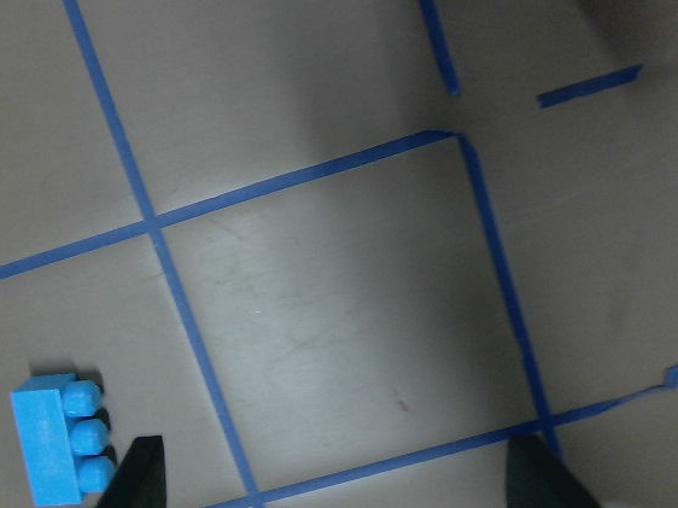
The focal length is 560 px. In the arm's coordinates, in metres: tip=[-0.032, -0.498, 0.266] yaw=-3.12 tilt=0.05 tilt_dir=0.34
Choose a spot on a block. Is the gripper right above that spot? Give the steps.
Block: pixel (63, 441)
Where the gripper would land: (330, 271)
Gap right in the picture ≈ -0.205 m
Gap up in the picture ≈ -0.123 m
Picture right, in the arm's axes = (cos(yaw), sin(yaw)) = (cos(-3.12), sin(-3.12)) = (-1.000, -0.022)
Picture up, in the arm's axes = (-sin(yaw), cos(yaw)) = (0.022, -1.000)
Move = gap right × picture right + gap up × picture up = -0.205 × (-1.000, -0.022) + (-0.123) × (0.022, -1.000) = (0.202, 0.128) m
Goal = tip + move = (-0.032, -0.498) + (0.202, 0.128) = (0.170, -0.370) m
Length of the move = √(0.202² + 0.128²) = 0.239 m
Lined up (within 0.02 m)? 0.239 ≥ 0.02, so no
